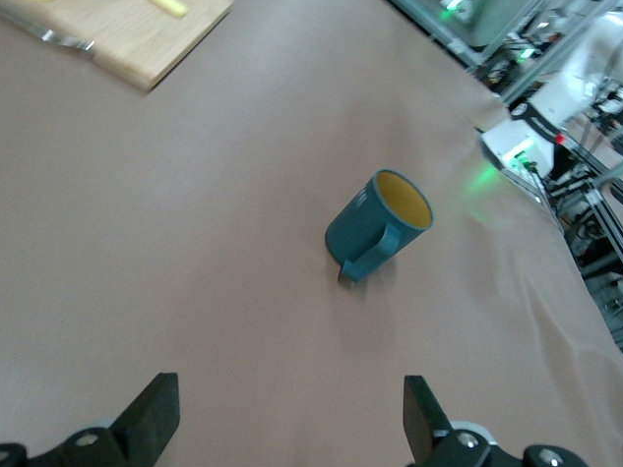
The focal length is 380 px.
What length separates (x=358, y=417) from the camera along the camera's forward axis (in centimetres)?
32.1

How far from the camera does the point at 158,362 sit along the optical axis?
26.3 centimetres

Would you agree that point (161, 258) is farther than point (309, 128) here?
No

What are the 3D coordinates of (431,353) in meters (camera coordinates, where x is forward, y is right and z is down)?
(0.417, 0.133, 0.133)

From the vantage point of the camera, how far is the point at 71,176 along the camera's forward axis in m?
0.31

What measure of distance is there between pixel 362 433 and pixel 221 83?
17.84 inches

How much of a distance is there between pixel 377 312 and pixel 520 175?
764 mm

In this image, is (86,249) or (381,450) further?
(381,450)

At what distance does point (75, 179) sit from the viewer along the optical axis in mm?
314

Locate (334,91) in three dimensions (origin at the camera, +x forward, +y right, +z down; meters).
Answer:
(0.701, 0.042, -0.260)

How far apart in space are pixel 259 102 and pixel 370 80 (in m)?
0.40

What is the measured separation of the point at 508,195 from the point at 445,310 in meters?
0.54

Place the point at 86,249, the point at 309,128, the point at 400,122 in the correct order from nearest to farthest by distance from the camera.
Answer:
the point at 86,249 → the point at 309,128 → the point at 400,122

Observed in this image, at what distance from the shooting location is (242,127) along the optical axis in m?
0.48

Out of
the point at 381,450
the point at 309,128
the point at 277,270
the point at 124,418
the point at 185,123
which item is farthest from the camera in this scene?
the point at 309,128

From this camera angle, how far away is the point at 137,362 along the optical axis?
0.26 meters

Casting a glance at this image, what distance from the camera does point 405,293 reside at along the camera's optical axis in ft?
1.50

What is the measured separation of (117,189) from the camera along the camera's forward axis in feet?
1.08

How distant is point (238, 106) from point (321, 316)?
0.30 meters

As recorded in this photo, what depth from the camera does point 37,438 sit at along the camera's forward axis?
0.21 m

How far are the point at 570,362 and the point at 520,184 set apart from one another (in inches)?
21.02

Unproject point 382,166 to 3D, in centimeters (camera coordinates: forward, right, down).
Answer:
(62.4, 11.6, -10.9)

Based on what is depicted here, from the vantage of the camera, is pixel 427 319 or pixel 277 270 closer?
pixel 277 270
